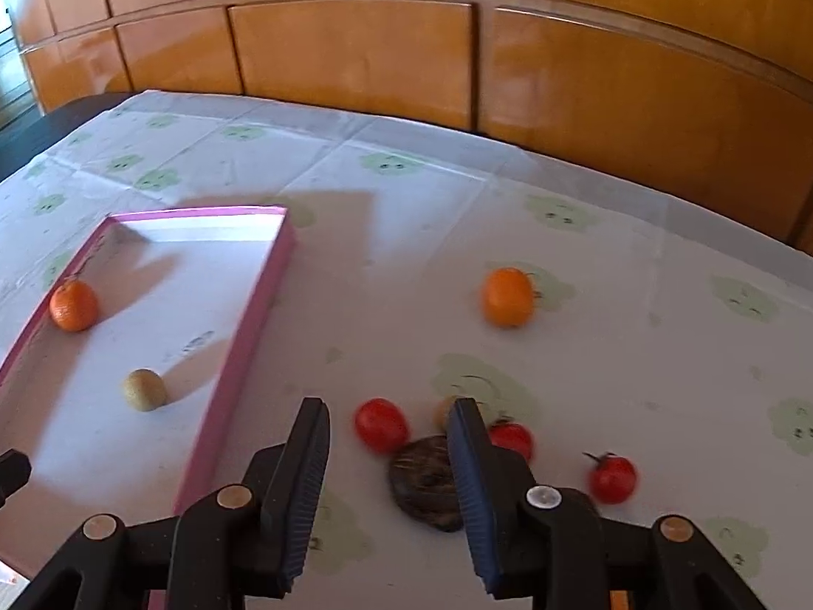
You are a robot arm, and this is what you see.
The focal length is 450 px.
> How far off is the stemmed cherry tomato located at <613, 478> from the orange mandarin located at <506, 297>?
13.1cm
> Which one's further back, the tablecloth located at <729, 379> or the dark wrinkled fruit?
The tablecloth
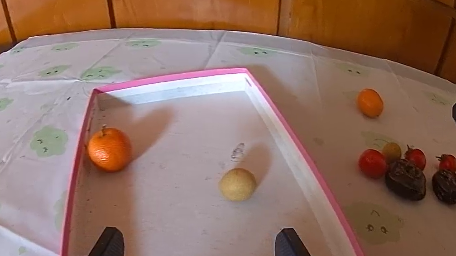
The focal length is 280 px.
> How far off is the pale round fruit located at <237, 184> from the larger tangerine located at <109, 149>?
11.0cm
